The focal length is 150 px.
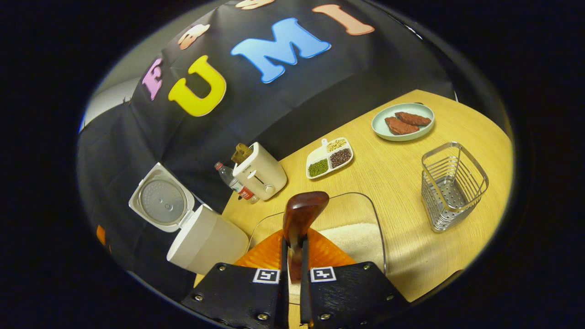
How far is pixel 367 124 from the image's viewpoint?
456mm

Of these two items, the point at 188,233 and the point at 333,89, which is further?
the point at 333,89

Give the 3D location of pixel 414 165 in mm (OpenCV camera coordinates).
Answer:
(246, -3, 227)

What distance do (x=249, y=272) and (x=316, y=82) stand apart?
628mm

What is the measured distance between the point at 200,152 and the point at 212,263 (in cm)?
70.4

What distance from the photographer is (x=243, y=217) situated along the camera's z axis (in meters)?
0.529

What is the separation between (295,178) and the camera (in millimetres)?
503

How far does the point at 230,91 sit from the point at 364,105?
58.4cm

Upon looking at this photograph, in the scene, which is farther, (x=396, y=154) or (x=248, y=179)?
(x=248, y=179)

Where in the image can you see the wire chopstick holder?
(452, 185)

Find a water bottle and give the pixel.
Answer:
(234, 185)

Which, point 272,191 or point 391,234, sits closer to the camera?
point 391,234

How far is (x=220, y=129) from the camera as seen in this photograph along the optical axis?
648mm

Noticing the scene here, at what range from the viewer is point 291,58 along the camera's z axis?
43.3 centimetres

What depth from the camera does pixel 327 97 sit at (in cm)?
51.9

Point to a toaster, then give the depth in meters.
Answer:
[259,172], 0.454 meters

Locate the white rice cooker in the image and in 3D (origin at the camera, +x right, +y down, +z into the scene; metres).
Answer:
(205, 240), at (-0.200, 0.190, 0.254)

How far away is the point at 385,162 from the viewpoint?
0.955ft

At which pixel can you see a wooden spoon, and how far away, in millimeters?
(299, 224), 96 millimeters

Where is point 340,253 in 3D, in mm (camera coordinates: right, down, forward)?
(35, 72, 88)

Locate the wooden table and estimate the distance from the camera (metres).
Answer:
(406, 178), 0.224 metres

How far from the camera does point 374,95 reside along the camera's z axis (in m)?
0.474

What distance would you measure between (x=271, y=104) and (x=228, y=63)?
31.9 cm
